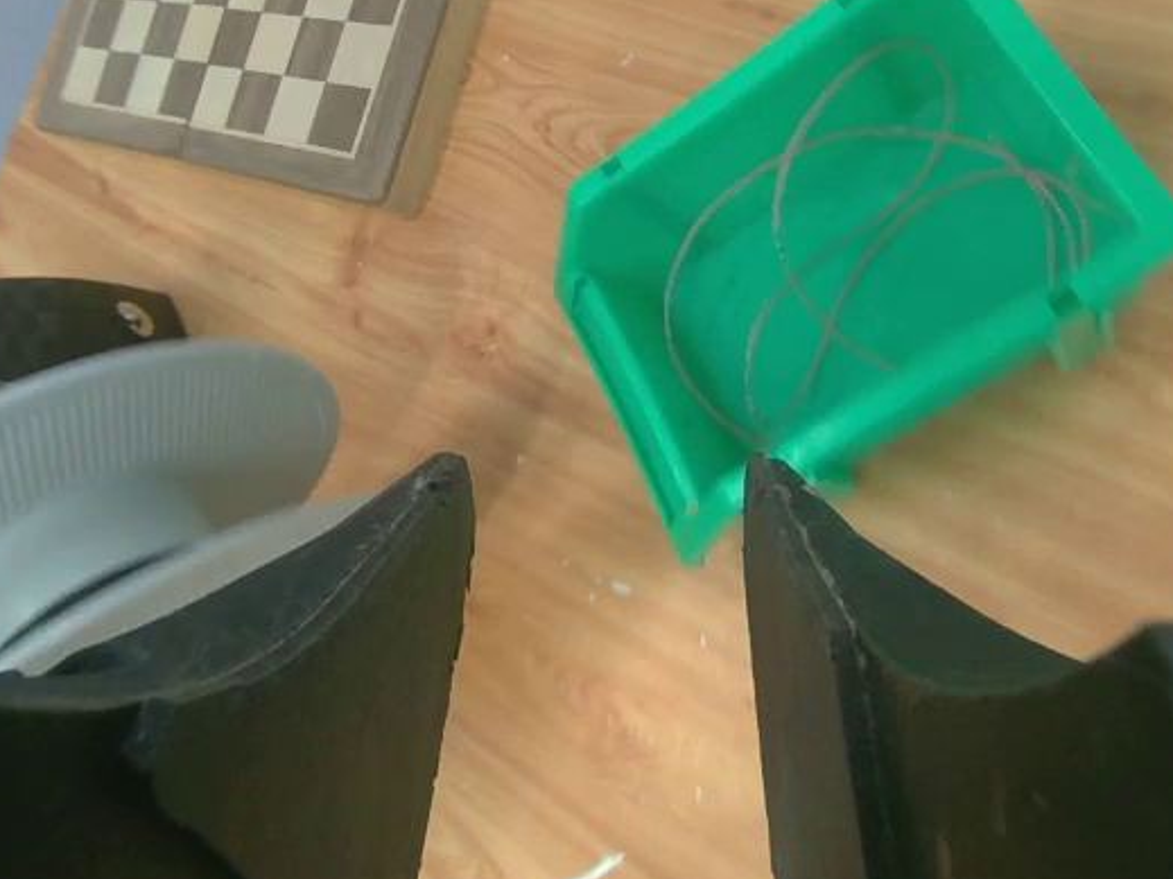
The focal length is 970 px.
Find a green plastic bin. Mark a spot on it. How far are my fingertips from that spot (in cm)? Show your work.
Where the fingertips would meet: at (595, 482), depth: about 14.9 cm
Green plastic bin: at (959, 297), depth: about 33.3 cm
Ahead = object depth - fingertip depth = 33.3 - 14.9 = 18.4 cm
Right of the fingertips: about 11.8 cm
Down from the fingertips: about -4.1 cm
Total distance = sqrt(ahead^2 + right^2 + down^2) = sqrt(18.4^2 + 11.8^2 + (-4.1)^2) = 22.2 cm
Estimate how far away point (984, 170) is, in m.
0.34
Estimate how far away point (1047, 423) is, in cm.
31.7
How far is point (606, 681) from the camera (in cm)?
37.2
